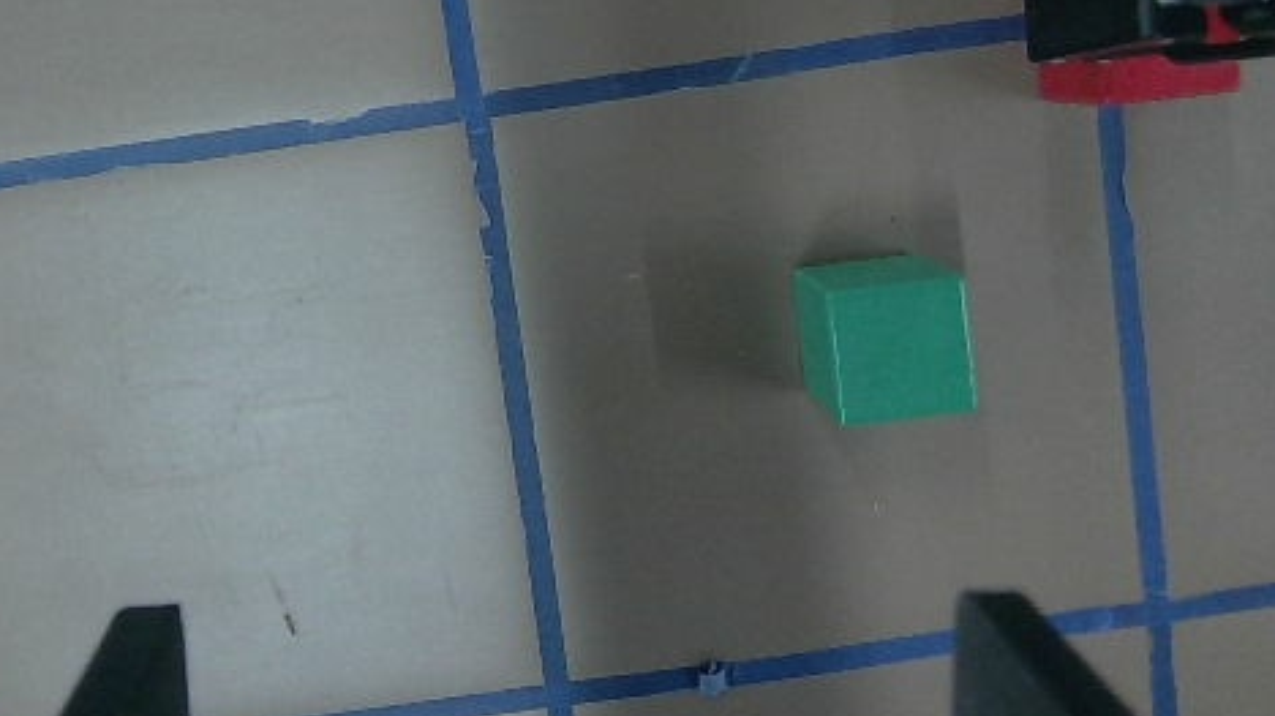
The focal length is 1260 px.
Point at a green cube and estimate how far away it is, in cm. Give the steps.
Location: (886, 358)
Opposite edges: (801, 349), (969, 330)
Size in the image = √((969 - 801)² + (349 - 330)²) = 169 px
Physical size ≈ 6.0 cm
Depth = focal length · physical size / size in the image = 1260 · 6.0 / 169 = 44.7 cm
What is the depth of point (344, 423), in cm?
49.5
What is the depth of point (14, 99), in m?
0.484
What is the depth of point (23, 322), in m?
0.492
